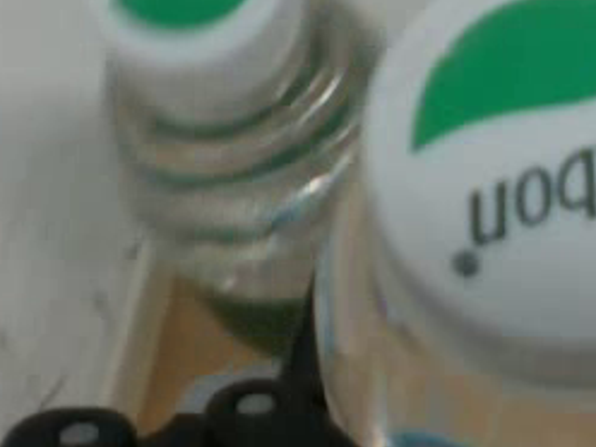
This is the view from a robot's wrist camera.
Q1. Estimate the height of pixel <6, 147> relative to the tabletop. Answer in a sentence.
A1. Pixel <6, 147> is 0.000 meters above the tabletop.

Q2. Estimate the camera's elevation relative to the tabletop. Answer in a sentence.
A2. The camera is 0.388 meters above the tabletop.

